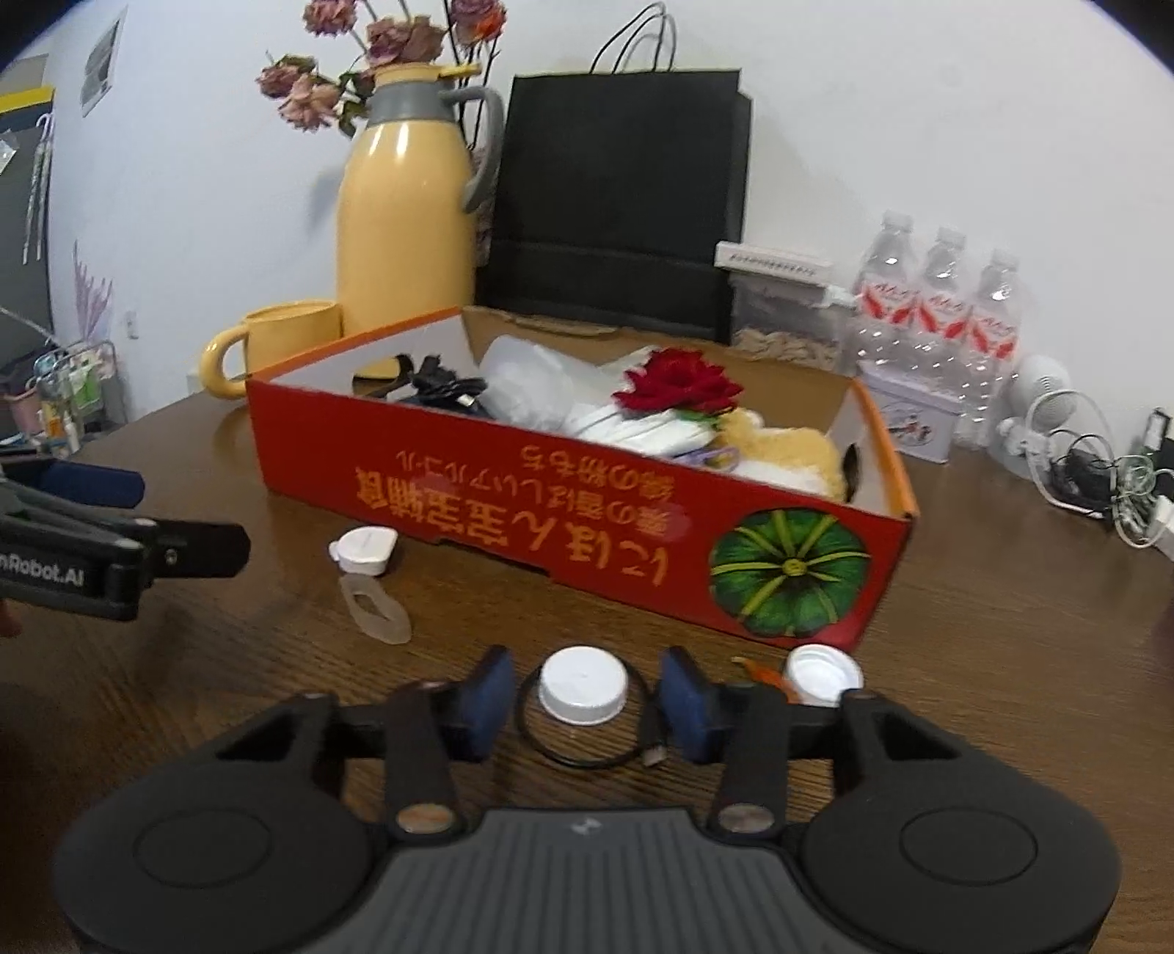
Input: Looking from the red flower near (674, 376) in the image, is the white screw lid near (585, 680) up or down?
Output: Down
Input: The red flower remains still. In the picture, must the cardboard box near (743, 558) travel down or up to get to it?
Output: Up
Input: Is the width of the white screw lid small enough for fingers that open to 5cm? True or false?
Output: True
